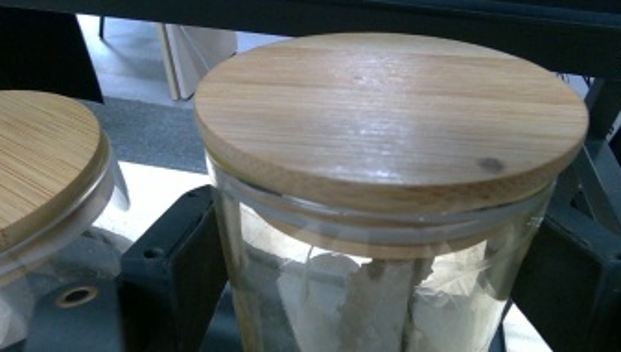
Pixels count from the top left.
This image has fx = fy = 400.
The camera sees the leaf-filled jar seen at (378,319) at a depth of 6.0 centimeters.
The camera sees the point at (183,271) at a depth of 7.2 centimeters.
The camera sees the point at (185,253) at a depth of 7.2 centimeters.
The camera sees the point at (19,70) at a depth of 128.7 centimeters.
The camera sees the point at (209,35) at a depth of 176.8 centimeters.
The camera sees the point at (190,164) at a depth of 139.3 centimeters.
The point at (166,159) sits 141.3 centimeters from the camera.
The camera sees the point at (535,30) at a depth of 13.1 centimeters.
